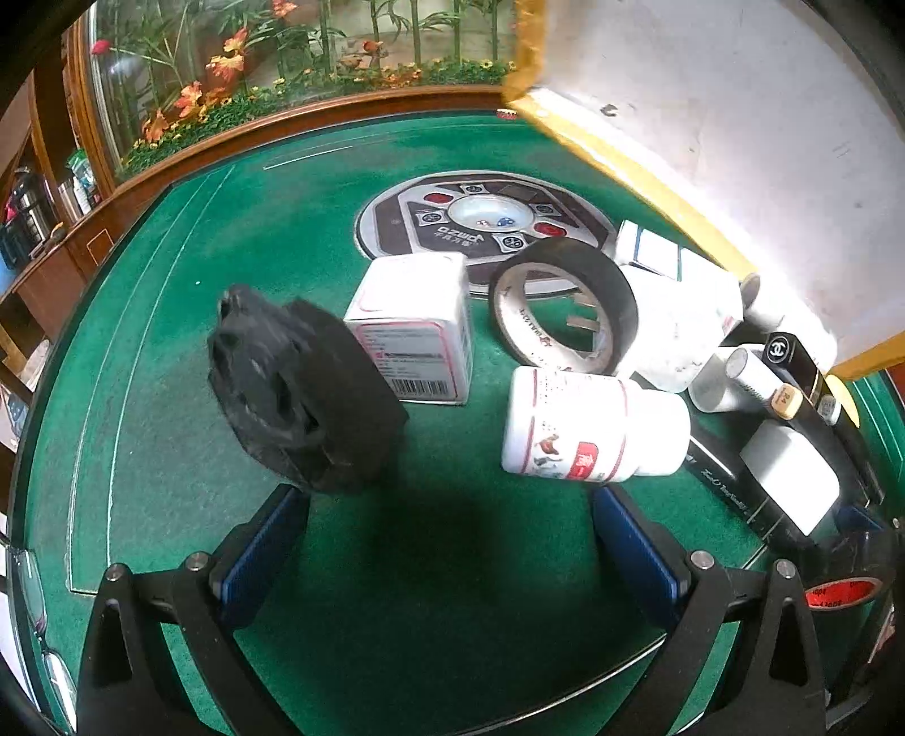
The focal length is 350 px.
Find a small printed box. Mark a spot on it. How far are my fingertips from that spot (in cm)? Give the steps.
Where the fingertips would meet: at (448, 473), depth ~ 13.1 cm
Small printed box: at (406, 312), depth ~ 9.8 cm
Forward = object depth - fingertip depth = 9.8 - 13.1 = -3.3 cm
Right of the fingertips ~ -1.2 cm
Down from the fingertips ~ -5.5 cm
Total distance = sqrt(forward**2 + right**2 + down**2) = sqrt((-3.3)**2 + (-1.2)**2 + (-5.5)**2) = 6.5 cm
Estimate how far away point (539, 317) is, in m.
0.17
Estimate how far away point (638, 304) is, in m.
0.11
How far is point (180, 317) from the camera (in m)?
0.17
